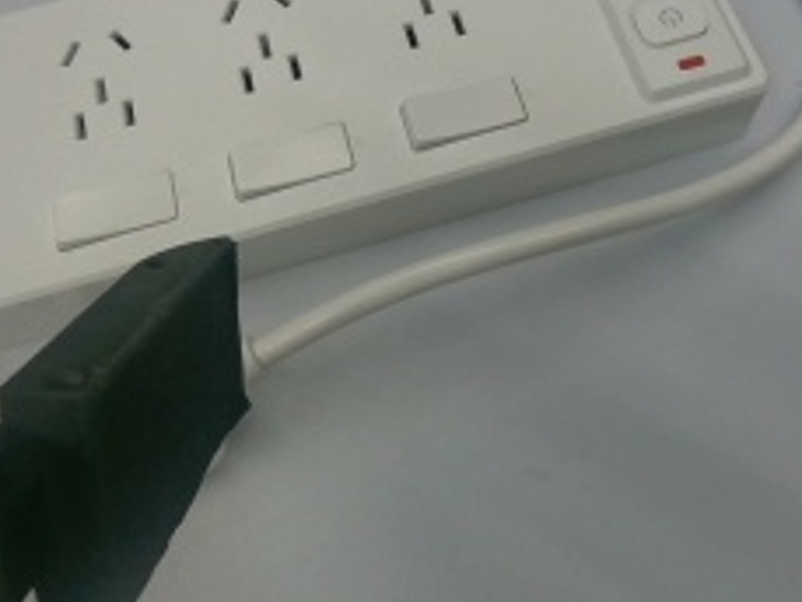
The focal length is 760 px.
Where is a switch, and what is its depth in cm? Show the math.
Pixel: (281, 162)
Edge pixels: (231, 176), (347, 147)
Size in pixels = sqrt((347 - 231)**2 + (176 - 147)**2) = 120 px
Real size ~ 2.9 cm
Distance = focal length * real size / size in pixels = 760 * 2.9 / 120 = 18.4 cm
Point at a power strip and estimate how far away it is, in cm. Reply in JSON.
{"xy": [327, 89], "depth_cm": 19.3}
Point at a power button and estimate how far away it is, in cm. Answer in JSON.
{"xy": [667, 15], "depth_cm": 19.2}
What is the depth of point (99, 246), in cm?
18.1
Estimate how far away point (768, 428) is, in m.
0.180
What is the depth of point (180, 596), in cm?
17.4
